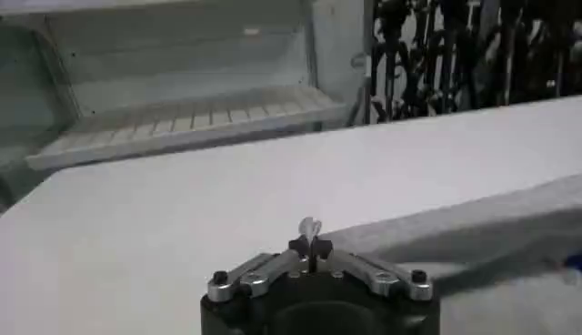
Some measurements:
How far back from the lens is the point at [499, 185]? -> 37.6 cm
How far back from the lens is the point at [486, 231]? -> 24.8 cm
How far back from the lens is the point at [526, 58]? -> 121.9 cm
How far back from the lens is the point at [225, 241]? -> 32.5 cm
